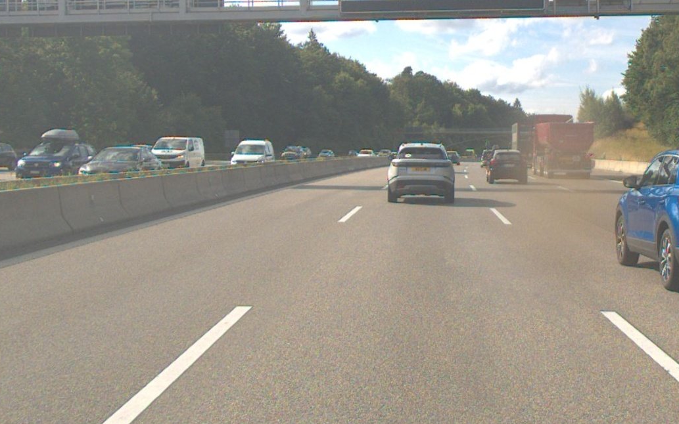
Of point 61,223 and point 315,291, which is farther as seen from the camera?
point 61,223

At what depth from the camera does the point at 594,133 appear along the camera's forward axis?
184ft

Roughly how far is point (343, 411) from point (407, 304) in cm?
430

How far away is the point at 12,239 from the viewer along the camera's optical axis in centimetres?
1600

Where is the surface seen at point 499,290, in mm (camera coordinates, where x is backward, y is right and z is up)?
(-11634, 1758, -824)

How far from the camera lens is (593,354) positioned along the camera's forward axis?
26.1 feet

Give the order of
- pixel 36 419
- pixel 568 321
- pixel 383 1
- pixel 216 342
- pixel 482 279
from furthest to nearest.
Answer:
pixel 383 1 → pixel 482 279 → pixel 568 321 → pixel 216 342 → pixel 36 419

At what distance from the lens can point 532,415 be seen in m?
6.18

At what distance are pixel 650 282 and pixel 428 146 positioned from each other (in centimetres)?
1658

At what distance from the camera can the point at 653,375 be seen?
7.22 meters

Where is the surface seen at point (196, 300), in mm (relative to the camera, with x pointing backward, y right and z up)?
(-10828, -1410, -836)

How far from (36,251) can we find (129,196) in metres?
6.74

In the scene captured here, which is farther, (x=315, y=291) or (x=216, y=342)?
(x=315, y=291)

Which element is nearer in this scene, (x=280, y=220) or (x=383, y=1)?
(x=280, y=220)

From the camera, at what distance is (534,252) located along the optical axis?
15.9 metres

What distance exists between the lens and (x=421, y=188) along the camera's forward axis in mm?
28333

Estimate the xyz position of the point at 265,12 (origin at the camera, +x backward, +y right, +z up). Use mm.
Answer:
(-47714, -3295, 8522)

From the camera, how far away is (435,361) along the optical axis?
25.5ft

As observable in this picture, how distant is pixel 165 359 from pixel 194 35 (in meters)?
42.8

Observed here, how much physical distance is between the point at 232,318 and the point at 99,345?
1.55 meters

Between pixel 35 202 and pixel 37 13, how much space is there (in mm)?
33640

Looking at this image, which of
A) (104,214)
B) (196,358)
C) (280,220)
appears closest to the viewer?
(196,358)

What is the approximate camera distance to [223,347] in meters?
8.31
